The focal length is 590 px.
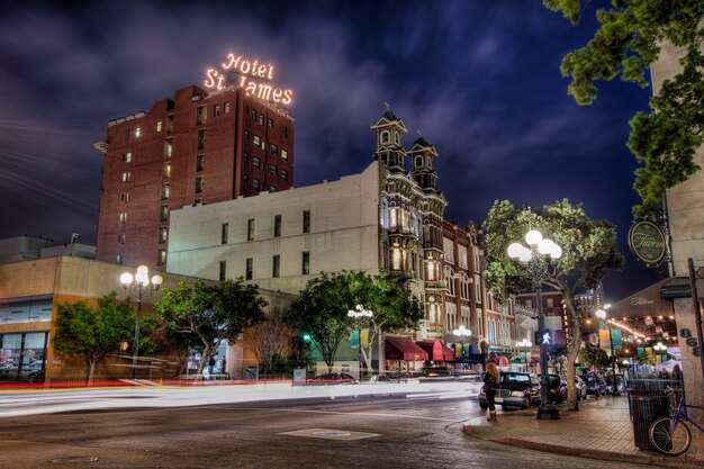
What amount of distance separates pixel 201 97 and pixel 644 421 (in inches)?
2857

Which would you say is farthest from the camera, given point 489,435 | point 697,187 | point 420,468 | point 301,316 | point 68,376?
point 301,316

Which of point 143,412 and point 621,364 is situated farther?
point 621,364

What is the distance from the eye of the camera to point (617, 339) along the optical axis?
30.4 metres

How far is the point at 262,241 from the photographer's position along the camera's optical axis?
61.9 metres

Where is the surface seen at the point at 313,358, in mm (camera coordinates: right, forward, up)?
(-3706, 55969, -11816)

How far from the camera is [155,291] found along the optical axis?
42.7 m

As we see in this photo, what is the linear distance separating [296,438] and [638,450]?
7.13 meters

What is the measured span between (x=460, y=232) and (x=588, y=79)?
211ft

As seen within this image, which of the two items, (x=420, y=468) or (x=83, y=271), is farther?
(x=83, y=271)

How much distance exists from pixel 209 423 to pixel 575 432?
31.6ft

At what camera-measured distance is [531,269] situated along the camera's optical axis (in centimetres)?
2303

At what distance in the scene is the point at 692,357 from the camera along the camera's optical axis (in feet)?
59.0

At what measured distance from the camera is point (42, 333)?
36.4 m

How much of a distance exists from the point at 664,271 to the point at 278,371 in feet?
102

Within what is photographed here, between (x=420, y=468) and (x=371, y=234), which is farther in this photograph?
(x=371, y=234)

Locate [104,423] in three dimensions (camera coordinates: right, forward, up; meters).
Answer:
(-6.77, 15.99, -5.16)

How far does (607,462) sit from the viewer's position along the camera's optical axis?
10.8m

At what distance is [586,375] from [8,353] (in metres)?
36.8

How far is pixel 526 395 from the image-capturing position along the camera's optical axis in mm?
24172

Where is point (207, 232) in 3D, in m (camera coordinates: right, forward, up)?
(-16.23, 65.81, 0.25)

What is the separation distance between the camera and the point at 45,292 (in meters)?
36.4

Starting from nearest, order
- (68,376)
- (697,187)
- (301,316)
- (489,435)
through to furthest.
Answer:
1. (489,435)
2. (697,187)
3. (68,376)
4. (301,316)
